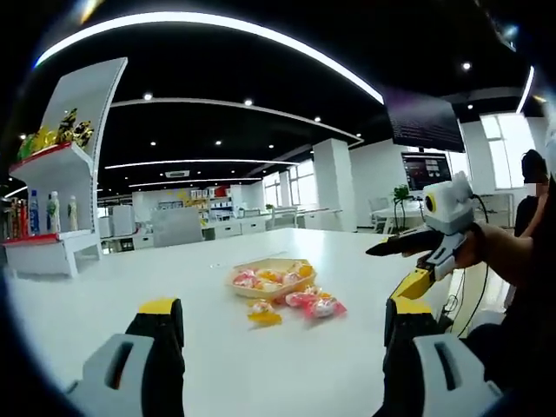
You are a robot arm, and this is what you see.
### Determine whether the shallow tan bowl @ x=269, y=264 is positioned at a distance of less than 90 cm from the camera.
yes

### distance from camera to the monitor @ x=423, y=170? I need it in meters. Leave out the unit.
0.769

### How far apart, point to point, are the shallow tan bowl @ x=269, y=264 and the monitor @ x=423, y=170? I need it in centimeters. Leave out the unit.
92.1

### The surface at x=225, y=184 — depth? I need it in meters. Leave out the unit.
6.130

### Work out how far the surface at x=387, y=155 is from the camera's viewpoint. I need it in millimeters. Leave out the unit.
4213

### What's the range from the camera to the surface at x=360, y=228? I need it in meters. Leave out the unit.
4.858

